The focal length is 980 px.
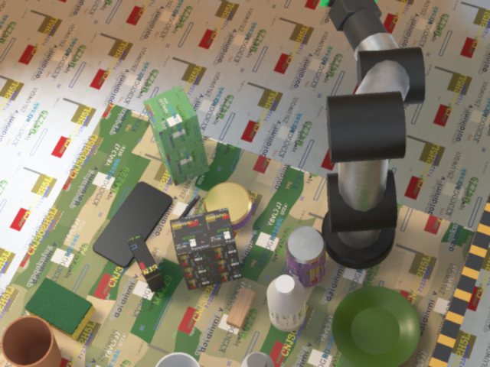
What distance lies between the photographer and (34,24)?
9.862 feet

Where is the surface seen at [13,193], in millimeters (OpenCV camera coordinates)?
(-650, 27, 2757)

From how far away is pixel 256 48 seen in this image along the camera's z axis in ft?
9.554

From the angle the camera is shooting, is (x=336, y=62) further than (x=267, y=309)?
Yes

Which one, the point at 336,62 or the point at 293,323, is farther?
the point at 336,62

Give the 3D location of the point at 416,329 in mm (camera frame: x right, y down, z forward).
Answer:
(285, 242, 1633)

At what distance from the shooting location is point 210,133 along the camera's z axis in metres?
2.797

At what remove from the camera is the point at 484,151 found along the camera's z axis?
8.906 ft

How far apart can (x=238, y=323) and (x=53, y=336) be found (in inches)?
12.11

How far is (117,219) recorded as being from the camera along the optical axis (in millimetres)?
1769

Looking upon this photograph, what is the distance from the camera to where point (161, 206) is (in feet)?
5.820

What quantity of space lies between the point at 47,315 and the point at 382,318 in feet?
1.860

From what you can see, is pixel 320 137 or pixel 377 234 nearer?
pixel 377 234

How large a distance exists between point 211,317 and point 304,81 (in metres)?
1.300

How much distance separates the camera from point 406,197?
2669 millimetres

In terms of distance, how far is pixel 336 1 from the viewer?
174.4cm

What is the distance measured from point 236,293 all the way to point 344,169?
35.0cm
